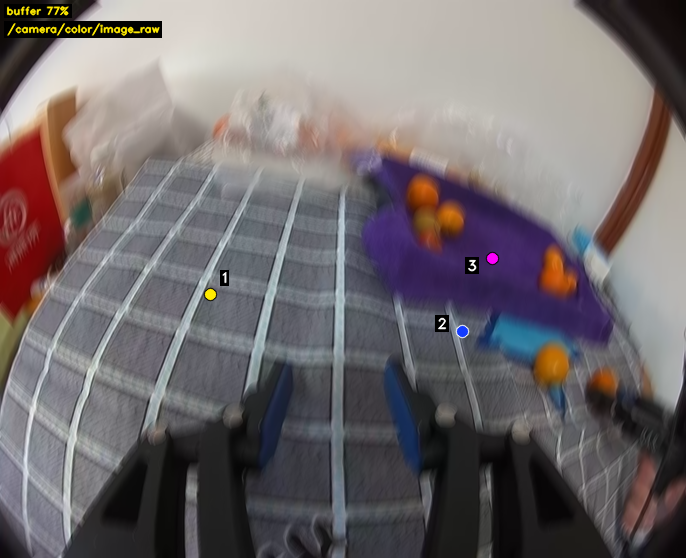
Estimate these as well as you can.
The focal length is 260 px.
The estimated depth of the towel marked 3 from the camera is 25 cm.
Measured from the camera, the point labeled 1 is 14 cm away.
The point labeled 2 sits 17 cm from the camera.
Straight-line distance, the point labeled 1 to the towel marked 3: 27 cm.
